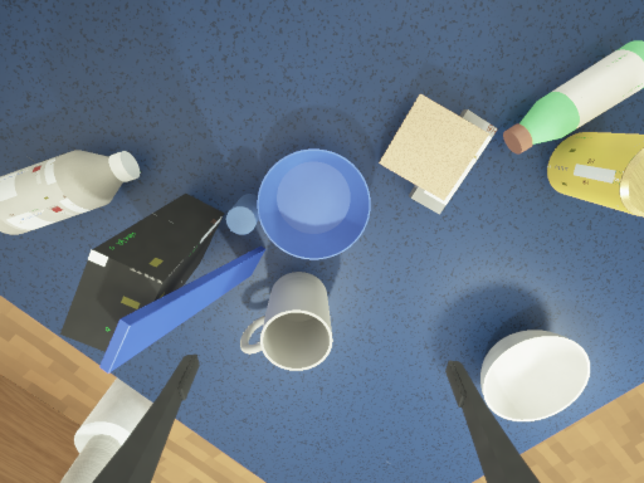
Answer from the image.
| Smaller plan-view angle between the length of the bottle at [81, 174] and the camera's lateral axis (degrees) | 18 |
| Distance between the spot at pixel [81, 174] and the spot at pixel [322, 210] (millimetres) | 256 |
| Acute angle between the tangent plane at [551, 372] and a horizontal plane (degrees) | 47 |
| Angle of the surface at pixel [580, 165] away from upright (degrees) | 0 |
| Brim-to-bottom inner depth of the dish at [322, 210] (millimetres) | 41 |
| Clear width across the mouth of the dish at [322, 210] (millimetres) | 121 |
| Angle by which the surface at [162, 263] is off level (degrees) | 90 |
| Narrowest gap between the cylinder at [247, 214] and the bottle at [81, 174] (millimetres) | 106 |
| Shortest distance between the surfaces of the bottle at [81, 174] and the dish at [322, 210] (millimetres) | 133 |
